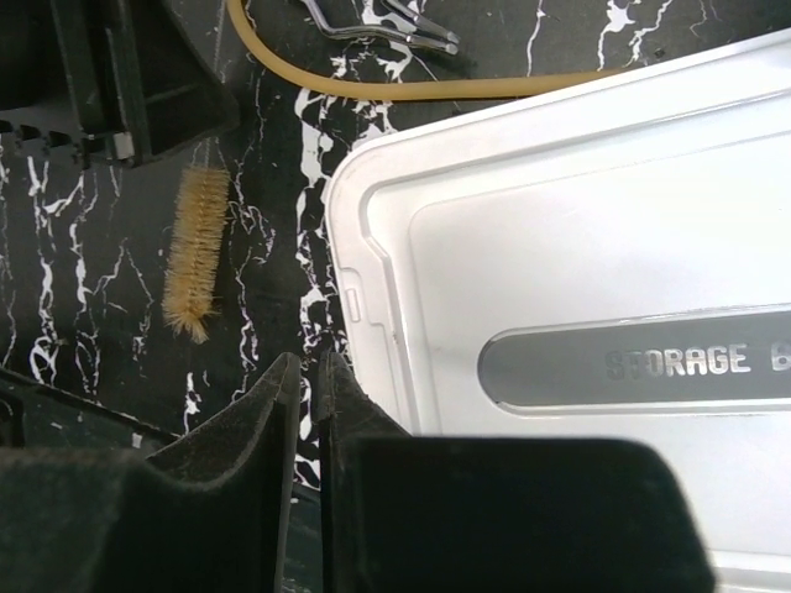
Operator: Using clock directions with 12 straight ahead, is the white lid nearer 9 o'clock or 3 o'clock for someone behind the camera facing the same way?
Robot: 3 o'clock
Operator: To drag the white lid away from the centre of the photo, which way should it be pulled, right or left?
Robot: Right
